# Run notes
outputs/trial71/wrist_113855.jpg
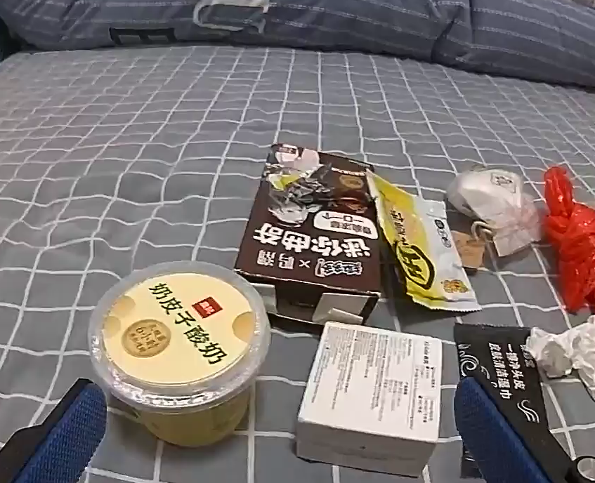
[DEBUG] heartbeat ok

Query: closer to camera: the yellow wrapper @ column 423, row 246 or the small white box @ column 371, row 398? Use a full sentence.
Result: Looking at the yellow wrapper @ column 423, row 246 and the small white box @ column 371, row 398, what sits nearer the lens is the small white box.
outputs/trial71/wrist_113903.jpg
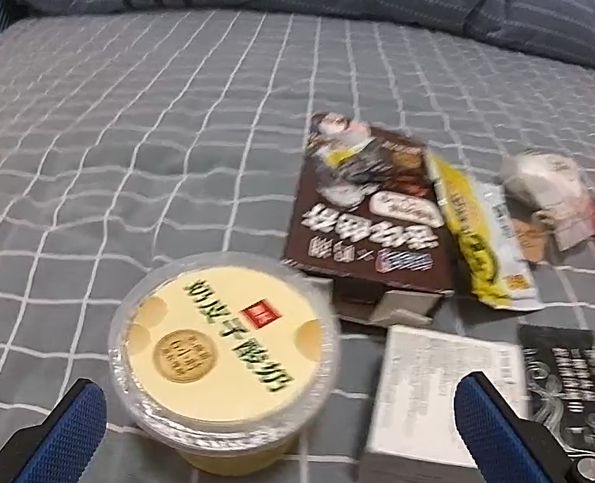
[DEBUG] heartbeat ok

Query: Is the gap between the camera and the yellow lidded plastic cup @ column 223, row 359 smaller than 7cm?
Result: No
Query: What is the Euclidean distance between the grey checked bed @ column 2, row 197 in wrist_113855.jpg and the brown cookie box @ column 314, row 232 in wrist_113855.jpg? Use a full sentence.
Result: distance from the grey checked bed @ column 2, row 197 in wrist_113855.jpg to the brown cookie box @ column 314, row 232 in wrist_113855.jpg is roughly 34.4cm
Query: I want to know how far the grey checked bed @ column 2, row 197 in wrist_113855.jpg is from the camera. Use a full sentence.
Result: Looking through the camera, the grey checked bed @ column 2, row 197 in wrist_113855.jpg is about 38.6cm away.
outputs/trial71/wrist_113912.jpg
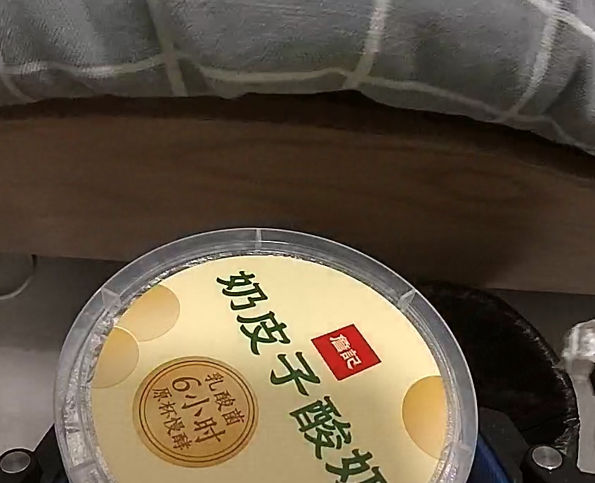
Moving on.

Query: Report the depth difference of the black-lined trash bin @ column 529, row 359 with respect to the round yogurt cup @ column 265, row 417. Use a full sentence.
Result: The black-lined trash bin @ column 529, row 359 sits deeper in the scene than the round yogurt cup @ column 265, row 417, by 24.1cm.
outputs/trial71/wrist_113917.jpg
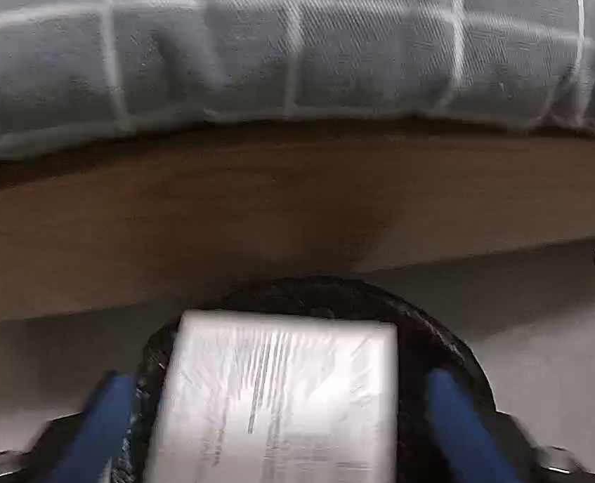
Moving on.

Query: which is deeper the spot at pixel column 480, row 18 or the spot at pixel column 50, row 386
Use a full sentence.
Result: For the spot at pixel column 480, row 18 versus the spot at pixel column 50, row 386, the deeper object is the spot at pixel column 50, row 386.
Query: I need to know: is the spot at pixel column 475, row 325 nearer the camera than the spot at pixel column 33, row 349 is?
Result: No
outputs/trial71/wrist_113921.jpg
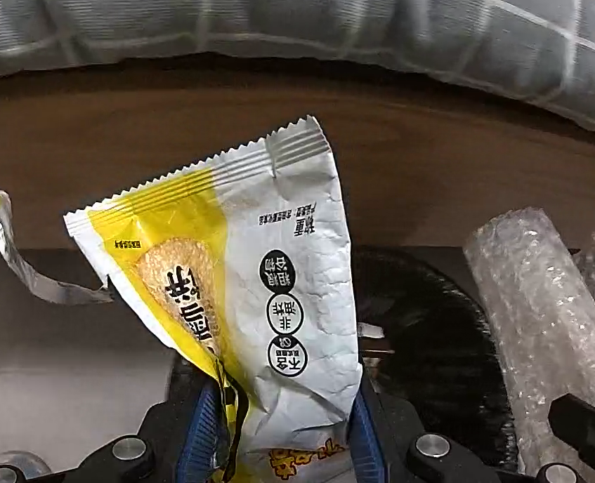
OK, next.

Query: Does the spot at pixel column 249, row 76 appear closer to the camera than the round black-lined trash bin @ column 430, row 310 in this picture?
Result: Yes
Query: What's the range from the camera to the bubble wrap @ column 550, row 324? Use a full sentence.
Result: The bubble wrap @ column 550, row 324 appears at a camera distance of 15.0cm.
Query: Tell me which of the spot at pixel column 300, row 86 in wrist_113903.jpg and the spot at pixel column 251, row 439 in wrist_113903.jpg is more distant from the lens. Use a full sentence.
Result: For the spot at pixel column 300, row 86 in wrist_113903.jpg versus the spot at pixel column 251, row 439 in wrist_113903.jpg, the deeper object is the spot at pixel column 300, row 86 in wrist_113903.jpg.
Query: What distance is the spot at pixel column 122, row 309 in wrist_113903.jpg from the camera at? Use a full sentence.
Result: The spot at pixel column 122, row 309 in wrist_113903.jpg lies at roughly 15.9cm from the camera.
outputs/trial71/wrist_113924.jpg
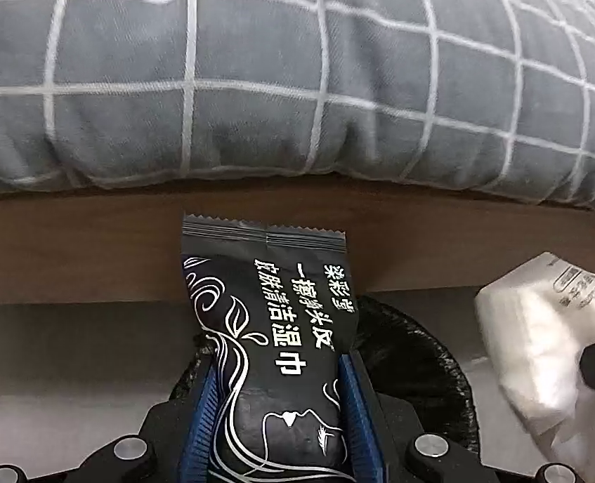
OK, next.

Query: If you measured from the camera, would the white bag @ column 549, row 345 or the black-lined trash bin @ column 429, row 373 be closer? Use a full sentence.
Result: Looking at the white bag @ column 549, row 345 and the black-lined trash bin @ column 429, row 373, the camera sits closer to the white bag.
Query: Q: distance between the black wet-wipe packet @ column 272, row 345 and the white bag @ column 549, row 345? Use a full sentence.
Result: In the real scene, the black wet-wipe packet @ column 272, row 345 and the white bag @ column 549, row 345 are separated by 10.2cm, point to point.
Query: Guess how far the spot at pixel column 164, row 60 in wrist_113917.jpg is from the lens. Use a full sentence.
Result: Along the camera's viewing axis, the spot at pixel column 164, row 60 in wrist_113917.jpg is 10.0cm out.
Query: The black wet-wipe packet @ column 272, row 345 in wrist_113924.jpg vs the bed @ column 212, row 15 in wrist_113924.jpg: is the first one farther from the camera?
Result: No
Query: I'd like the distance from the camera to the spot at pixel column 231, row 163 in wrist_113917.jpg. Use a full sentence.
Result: The distance from the camera to the spot at pixel column 231, row 163 in wrist_113917.jpg is 16.7cm.
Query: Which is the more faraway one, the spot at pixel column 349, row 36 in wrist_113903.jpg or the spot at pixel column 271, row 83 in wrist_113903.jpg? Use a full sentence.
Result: For the spot at pixel column 349, row 36 in wrist_113903.jpg versus the spot at pixel column 271, row 83 in wrist_113903.jpg, the deeper object is the spot at pixel column 349, row 36 in wrist_113903.jpg.
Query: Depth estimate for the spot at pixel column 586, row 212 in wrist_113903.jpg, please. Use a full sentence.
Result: In camera coordinates, the spot at pixel column 586, row 212 in wrist_113903.jpg has a depth of 29.9cm.
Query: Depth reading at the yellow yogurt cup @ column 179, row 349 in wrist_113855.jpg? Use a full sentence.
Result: Looking through the camera, the yellow yogurt cup @ column 179, row 349 in wrist_113855.jpg is about 18.5cm away.
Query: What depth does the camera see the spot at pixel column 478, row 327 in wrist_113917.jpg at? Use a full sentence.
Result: Measured from the camera, the spot at pixel column 478, row 327 in wrist_113917.jpg is 59.5cm away.
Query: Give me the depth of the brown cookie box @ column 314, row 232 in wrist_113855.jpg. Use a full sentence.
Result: Relative to the camera, the brown cookie box @ column 314, row 232 in wrist_113855.jpg sits at a depth of 29.0cm.
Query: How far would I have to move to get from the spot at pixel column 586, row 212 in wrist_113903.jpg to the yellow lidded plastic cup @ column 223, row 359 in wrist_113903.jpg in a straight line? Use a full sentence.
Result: Taking depth into account, the spot at pixel column 586, row 212 in wrist_113903.jpg and the yellow lidded plastic cup @ column 223, row 359 in wrist_113903.jpg are 31.2cm apart.
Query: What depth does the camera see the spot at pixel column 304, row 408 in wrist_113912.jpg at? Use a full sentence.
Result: From where the picture was taken, the spot at pixel column 304, row 408 in wrist_113912.jpg is about 7.7cm away.
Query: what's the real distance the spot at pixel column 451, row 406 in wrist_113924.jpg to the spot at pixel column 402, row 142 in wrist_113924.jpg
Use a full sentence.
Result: The spot at pixel column 451, row 406 in wrist_113924.jpg and the spot at pixel column 402, row 142 in wrist_113924.jpg sit about 30.6cm from each other.
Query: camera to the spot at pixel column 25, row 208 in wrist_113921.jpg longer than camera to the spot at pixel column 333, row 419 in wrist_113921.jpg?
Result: Yes
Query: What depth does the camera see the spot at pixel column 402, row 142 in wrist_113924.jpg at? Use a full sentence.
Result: From the lens, the spot at pixel column 402, row 142 in wrist_113924.jpg is about 17.1cm away.
